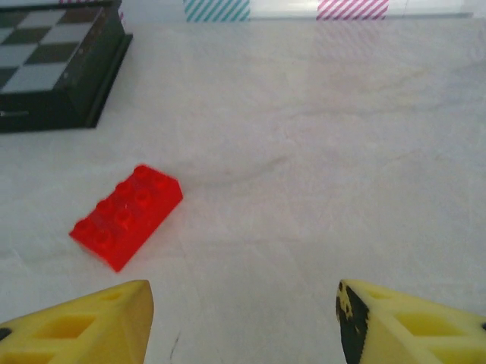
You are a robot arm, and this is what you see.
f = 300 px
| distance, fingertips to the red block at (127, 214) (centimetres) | 10.3 |
